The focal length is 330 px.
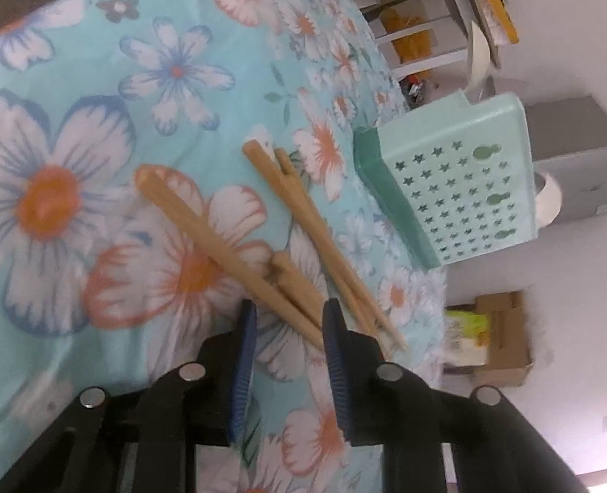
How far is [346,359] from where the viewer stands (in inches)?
3.42

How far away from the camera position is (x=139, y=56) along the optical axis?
0.089 m

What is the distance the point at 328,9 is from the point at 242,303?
0.278 m

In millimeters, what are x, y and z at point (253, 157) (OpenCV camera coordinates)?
(-20, -35, 127)

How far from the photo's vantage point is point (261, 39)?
13.8cm

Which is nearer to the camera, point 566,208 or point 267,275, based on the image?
point 267,275

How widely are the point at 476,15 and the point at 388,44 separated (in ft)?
3.112

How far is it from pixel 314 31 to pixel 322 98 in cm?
6.4

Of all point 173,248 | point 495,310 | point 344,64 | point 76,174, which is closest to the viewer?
point 76,174

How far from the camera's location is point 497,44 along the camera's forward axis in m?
0.607

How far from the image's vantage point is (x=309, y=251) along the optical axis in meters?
0.157

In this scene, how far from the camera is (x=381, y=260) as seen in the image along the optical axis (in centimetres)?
24.1

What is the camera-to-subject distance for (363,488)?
182 millimetres

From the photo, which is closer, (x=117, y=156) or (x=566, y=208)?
(x=117, y=156)

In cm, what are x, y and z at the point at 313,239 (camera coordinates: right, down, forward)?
(0.5, -0.4, 16.2)

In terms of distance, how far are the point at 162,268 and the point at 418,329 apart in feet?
0.863

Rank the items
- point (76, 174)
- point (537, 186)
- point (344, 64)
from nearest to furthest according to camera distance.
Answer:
point (76, 174) → point (344, 64) → point (537, 186)

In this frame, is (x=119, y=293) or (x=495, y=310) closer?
(x=119, y=293)

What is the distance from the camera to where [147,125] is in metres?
0.091

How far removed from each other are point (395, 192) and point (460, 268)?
2.174 m

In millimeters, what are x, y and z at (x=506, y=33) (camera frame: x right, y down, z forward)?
(530, -530, 585)

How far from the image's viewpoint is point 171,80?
0.099 meters
